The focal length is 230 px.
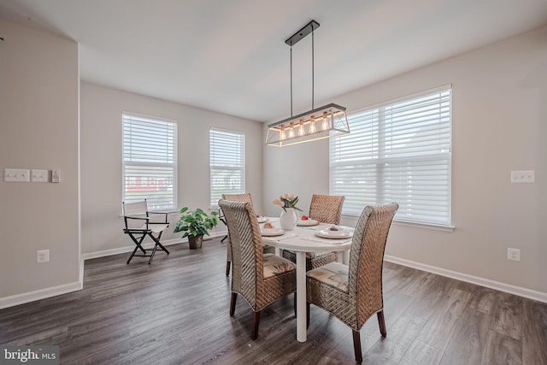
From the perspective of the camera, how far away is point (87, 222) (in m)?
3.48

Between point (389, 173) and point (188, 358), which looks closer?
point (188, 358)

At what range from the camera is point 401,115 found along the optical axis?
3258mm

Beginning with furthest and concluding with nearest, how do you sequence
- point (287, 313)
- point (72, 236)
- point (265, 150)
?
point (265, 150), point (72, 236), point (287, 313)

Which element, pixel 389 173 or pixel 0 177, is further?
pixel 389 173

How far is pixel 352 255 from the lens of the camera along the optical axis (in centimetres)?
152

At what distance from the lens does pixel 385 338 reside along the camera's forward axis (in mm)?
1733

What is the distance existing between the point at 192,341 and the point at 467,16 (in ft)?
11.8

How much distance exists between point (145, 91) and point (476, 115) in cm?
463

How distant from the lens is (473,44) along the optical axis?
254 centimetres

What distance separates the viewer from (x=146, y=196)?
4.00m

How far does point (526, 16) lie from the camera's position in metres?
2.11

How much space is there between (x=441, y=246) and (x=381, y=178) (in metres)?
1.14

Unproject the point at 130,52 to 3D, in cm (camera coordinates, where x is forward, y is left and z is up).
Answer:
(268, 166, 151)

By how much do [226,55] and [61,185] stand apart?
2.29 meters

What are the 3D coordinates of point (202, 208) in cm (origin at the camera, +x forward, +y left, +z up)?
(462, 141, -51)

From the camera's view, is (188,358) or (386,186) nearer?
(188,358)

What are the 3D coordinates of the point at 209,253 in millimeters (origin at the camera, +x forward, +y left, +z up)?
(3748, 1032, -1149)

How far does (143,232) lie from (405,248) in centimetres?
369

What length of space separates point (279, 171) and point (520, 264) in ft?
12.6

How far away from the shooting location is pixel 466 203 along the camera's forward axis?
8.91 feet

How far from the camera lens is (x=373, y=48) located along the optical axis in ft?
8.45

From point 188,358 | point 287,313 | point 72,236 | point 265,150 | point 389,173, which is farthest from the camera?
point 265,150
